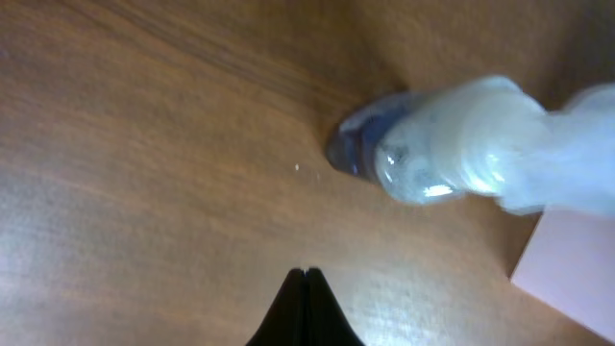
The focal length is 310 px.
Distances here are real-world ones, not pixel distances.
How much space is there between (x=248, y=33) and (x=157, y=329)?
223mm

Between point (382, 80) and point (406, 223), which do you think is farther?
point (406, 223)

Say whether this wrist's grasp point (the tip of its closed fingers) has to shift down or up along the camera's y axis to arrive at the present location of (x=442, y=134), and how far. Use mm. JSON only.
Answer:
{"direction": "up", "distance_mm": 50}

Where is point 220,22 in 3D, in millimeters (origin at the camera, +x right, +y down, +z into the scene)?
(-58, -100, 204)

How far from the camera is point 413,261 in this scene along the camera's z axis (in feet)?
0.875

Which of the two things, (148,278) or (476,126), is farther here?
(148,278)

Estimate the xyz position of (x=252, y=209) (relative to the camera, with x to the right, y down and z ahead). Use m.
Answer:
(-0.041, 0.026, 0.229)

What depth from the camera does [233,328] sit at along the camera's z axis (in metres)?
0.242

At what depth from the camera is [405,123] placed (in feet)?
0.473

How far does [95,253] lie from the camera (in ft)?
0.694

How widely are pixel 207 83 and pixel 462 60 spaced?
0.196m

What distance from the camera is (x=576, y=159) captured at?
0.307 ft

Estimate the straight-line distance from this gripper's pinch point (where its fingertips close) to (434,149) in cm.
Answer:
7.5

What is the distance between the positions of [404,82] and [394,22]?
0.044 meters

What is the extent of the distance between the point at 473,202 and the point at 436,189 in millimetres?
159

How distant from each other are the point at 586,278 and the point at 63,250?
382 mm

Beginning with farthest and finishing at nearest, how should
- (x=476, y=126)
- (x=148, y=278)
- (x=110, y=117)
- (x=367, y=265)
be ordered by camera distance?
(x=367, y=265), (x=148, y=278), (x=110, y=117), (x=476, y=126)

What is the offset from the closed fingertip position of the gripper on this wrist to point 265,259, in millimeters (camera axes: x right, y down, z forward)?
(-32, 31, 143)

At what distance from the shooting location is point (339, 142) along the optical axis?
8.94 inches

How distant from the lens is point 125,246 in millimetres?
215

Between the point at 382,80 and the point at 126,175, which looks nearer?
the point at 126,175

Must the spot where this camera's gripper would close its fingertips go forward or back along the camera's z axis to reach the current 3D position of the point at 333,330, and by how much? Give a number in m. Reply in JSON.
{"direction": "back", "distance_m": 0.036}

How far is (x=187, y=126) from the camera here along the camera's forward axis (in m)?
0.211

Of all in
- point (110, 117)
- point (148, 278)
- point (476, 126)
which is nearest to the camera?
point (476, 126)

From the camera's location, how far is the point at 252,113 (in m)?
0.218

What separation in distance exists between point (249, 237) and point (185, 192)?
0.184 feet

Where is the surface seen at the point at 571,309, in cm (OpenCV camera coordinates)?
(20.5, 10.6, 24.1)
